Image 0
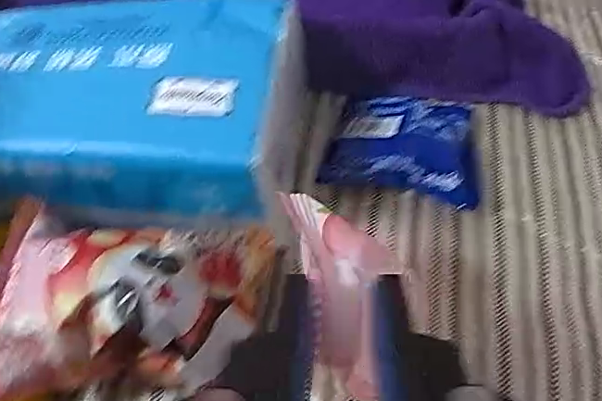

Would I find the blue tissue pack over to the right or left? Right
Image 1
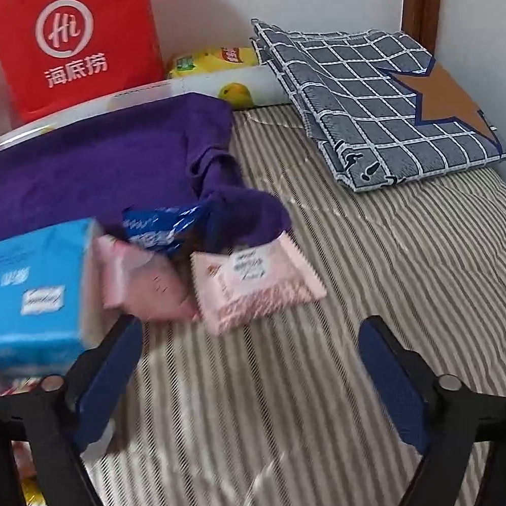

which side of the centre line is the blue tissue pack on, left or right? Left
